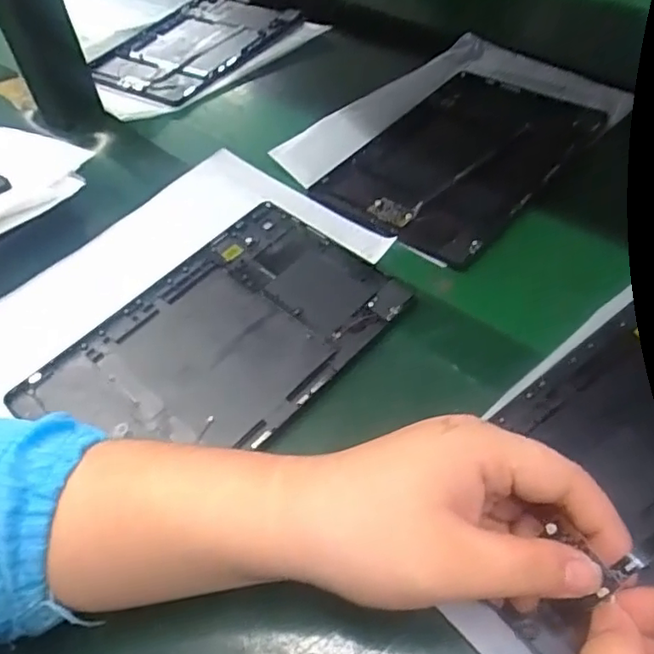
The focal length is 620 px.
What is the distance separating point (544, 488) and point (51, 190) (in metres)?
0.408

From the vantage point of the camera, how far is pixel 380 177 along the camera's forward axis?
1.731ft

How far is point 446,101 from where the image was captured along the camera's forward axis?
1.955 feet

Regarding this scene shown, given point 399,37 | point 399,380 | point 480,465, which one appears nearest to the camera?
point 480,465

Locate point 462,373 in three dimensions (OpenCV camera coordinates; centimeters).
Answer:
(8.3, 2.8, 37.9)

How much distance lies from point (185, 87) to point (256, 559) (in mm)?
539

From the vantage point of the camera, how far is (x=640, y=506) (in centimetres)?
31.8

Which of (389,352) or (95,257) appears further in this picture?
(95,257)

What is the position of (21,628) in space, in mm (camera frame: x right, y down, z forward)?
(-137, 136, 277)

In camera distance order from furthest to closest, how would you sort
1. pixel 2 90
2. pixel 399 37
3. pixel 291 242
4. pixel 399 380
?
pixel 399 37 > pixel 2 90 > pixel 291 242 > pixel 399 380

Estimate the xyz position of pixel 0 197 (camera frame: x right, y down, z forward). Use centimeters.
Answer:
(-24.8, -9.9, 46.8)

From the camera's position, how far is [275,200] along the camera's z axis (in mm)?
486

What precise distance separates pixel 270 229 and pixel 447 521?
11.25 inches

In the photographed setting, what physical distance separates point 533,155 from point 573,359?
0.222 metres

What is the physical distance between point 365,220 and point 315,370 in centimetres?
15.6

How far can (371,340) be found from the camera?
400 mm

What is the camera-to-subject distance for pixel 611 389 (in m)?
0.356

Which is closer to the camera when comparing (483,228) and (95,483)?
(95,483)

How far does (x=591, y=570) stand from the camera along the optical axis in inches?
10.03

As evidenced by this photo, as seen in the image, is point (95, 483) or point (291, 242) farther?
point (291, 242)

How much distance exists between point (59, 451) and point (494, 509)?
208 millimetres

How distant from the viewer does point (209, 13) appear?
762mm

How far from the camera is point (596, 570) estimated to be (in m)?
0.255
